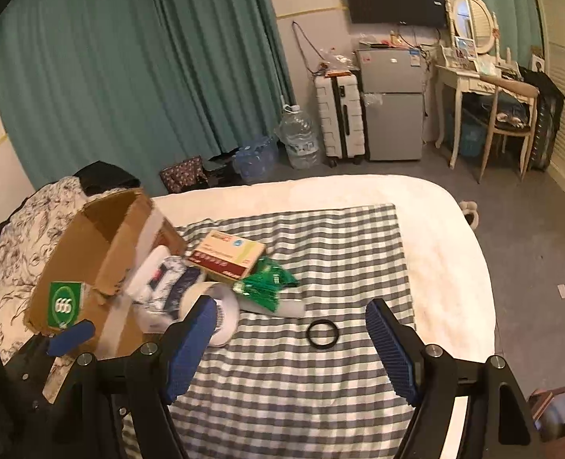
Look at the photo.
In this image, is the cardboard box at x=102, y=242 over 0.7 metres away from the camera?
No

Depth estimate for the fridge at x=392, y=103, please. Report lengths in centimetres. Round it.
124 centimetres

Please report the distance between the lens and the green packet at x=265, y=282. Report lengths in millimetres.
289 millimetres

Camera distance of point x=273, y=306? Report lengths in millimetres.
281 millimetres

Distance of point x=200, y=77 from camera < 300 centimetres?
Yes

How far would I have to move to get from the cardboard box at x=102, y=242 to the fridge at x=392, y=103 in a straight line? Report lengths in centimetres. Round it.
155 centimetres

